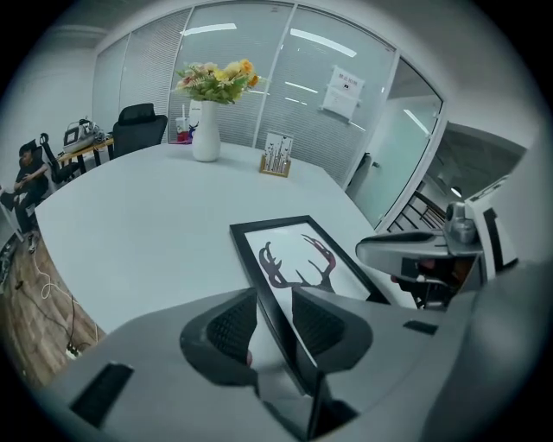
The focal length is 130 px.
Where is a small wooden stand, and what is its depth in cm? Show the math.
Location: (277, 157)
Opposite edges: (264, 151), (290, 156)
Apparent size = √((290 − 264)² + (156 − 151)²) = 26 px
Physical size ≈ 9.0 cm
Distance from the camera = focal length × physical size ÷ apparent size = 130 × 9.0 ÷ 26 = 45.0 cm
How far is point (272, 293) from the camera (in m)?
0.12
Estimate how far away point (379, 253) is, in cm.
11.8
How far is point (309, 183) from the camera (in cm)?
47.5
